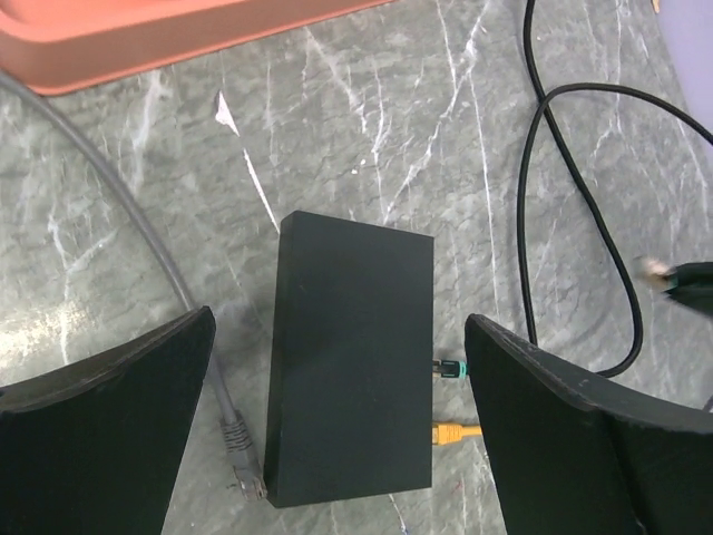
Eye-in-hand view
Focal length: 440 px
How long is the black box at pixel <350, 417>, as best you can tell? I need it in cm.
I'd put the black box at pixel <350, 417> at 16 cm.
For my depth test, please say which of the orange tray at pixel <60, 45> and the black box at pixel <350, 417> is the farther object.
The black box is the farther one.
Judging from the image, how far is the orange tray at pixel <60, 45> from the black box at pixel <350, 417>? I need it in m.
They're about 0.23 m apart.
